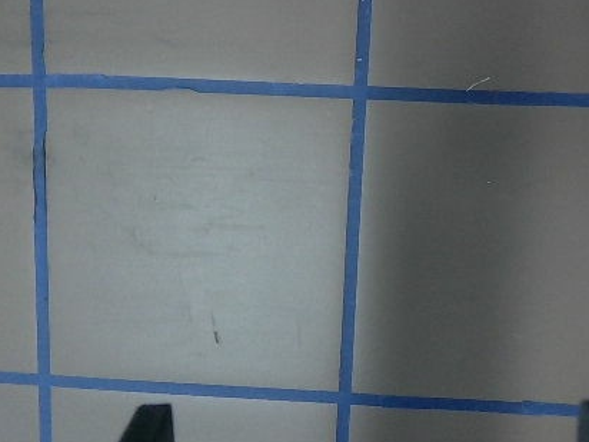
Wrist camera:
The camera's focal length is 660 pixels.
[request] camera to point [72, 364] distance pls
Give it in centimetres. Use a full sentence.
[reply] Point [72, 364] is at a depth of 54.3 cm.
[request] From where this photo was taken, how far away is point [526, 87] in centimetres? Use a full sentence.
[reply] The distance from the camera to point [526, 87] is 46.7 cm.
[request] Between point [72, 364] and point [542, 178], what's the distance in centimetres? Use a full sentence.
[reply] A straight line from point [72, 364] to point [542, 178] would be 39.3 cm long.
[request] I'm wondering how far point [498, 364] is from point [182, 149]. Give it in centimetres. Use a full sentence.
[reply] Point [498, 364] lies at a distance from point [182, 149] of about 29.2 cm.
